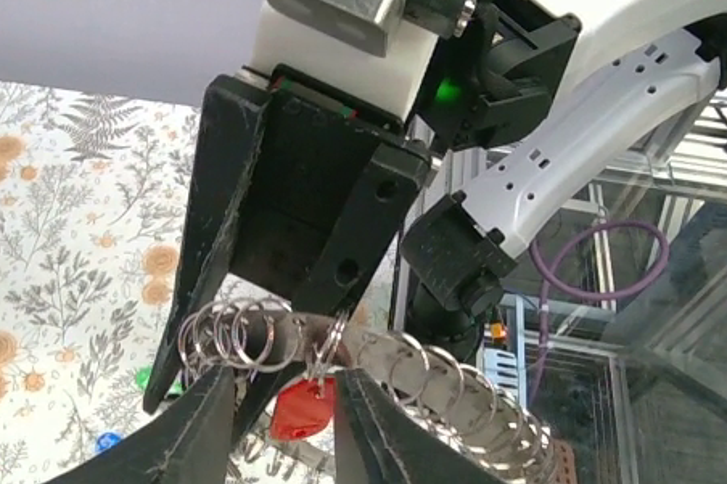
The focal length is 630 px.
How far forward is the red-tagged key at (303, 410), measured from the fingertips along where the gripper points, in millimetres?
roughly 27mm

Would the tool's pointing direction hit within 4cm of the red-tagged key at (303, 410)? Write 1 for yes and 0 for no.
0

